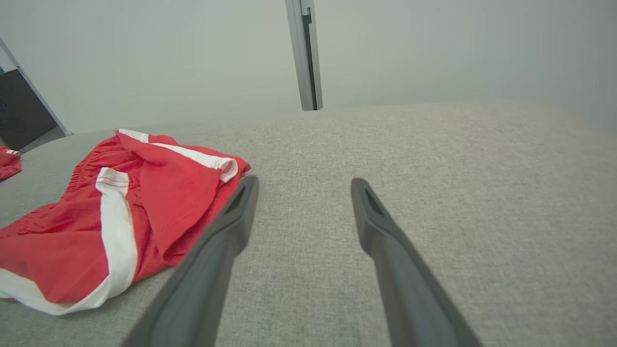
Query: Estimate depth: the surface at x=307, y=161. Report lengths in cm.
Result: 26.9
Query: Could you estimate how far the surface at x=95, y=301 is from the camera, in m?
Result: 0.155
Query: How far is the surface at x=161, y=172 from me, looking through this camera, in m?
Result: 0.223
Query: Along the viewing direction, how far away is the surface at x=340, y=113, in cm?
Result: 39.0
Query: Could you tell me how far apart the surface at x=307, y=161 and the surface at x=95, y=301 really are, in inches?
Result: 8.4
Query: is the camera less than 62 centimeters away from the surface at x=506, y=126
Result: Yep.
